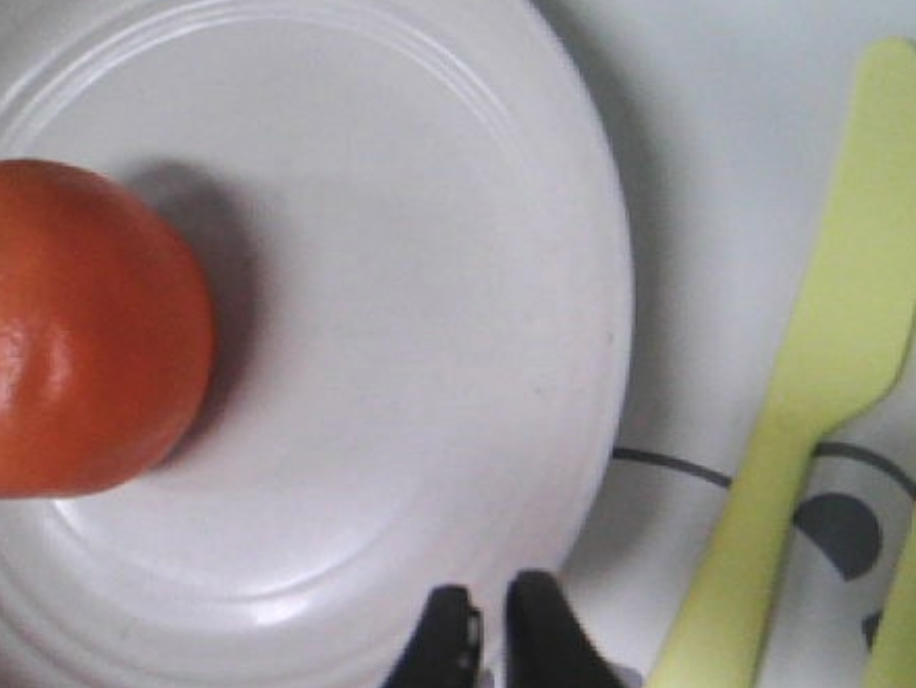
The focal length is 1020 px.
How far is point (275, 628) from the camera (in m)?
0.227
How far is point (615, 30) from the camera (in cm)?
22.3
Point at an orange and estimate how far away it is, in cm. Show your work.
Location: (25, 329)
Edges: (30, 161), (30, 497)
Span in the image = 497 - 161 = 336 px
True span ≈ 6.6 cm
Distance = focal length × true span / span in the image = 1020 × 6.6 / 336 = 20.0 cm
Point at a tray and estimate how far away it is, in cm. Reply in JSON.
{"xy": [717, 30], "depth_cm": 21.7}
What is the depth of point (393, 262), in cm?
23.2
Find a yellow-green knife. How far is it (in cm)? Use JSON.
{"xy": [804, 404], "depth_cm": 20.0}
